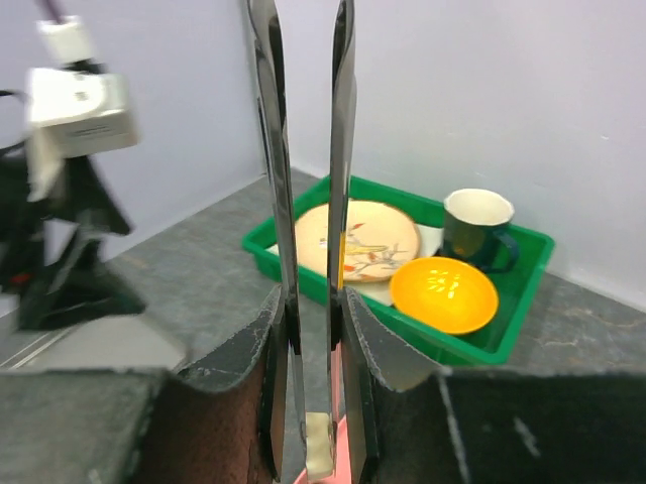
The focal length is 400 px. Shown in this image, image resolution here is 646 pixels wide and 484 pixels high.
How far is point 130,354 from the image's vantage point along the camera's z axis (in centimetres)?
49.1

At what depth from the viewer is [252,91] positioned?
81.6cm

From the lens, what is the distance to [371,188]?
0.67m

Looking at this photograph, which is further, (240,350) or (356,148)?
(356,148)

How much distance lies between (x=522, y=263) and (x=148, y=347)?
518 mm

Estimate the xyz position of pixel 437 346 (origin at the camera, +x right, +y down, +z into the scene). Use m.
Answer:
(0.126, 0.113, 0.428)

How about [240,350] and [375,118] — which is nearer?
[240,350]

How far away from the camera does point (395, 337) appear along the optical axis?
0.323ft

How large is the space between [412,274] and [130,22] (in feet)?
1.84

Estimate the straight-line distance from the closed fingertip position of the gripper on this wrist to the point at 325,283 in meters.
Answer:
0.34

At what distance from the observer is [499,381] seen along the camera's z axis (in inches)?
1.30

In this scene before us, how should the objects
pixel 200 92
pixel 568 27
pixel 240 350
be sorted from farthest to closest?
pixel 200 92
pixel 568 27
pixel 240 350

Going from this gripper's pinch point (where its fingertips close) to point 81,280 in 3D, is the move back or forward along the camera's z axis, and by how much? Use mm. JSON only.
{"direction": "forward", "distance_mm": 106}

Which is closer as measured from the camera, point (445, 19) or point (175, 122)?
point (445, 19)

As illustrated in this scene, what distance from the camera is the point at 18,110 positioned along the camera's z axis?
1.751ft

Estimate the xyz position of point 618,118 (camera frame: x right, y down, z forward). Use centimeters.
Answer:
(34.4, -14.4, 45.1)

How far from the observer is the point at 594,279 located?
55.3cm

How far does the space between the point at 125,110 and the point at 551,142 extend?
50.9cm

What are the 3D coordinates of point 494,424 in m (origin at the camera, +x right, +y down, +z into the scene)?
(0.014, 0.014, 0.031)

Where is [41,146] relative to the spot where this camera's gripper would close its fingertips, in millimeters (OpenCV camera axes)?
(-147, -72, 60)

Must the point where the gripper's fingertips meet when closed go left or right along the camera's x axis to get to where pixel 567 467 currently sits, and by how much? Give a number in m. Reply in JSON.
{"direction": "right", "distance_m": 0.020}

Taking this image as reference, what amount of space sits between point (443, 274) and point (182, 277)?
1.250 feet

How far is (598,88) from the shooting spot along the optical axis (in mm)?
450

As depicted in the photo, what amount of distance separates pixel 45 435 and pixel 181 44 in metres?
0.76

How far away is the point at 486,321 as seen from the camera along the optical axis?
1.441 ft

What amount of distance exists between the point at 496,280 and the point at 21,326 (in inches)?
20.66

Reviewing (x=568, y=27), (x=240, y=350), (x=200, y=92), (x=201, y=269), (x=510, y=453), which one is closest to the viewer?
(x=510, y=453)
